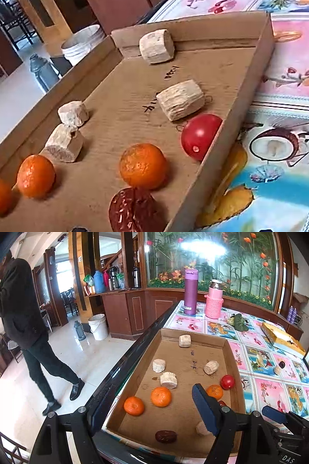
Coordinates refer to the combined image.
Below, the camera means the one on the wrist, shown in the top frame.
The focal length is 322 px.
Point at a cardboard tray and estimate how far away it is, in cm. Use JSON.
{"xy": [239, 98], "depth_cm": 20.6}
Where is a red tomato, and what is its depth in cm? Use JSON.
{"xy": [200, 135], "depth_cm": 20.2}
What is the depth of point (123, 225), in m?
0.17
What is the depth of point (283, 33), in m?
0.30
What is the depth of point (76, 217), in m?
0.22
